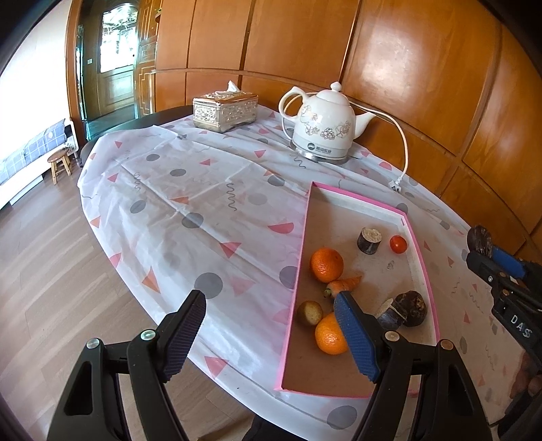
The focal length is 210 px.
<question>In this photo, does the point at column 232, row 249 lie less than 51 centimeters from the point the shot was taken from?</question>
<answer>Yep</answer>
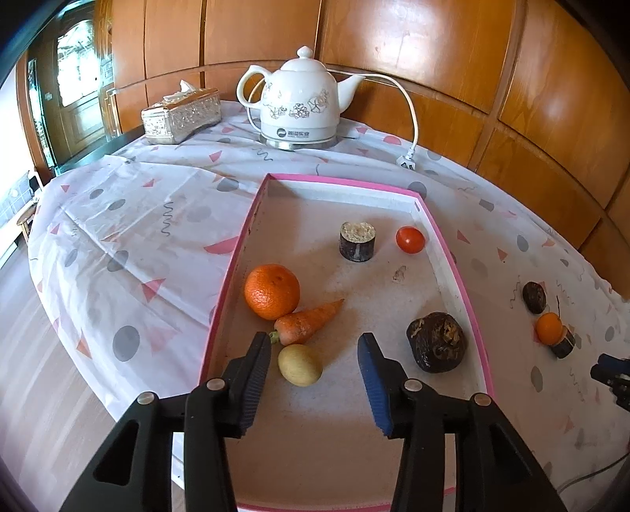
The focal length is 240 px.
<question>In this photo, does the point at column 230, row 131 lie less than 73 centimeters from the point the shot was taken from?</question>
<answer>Yep</answer>
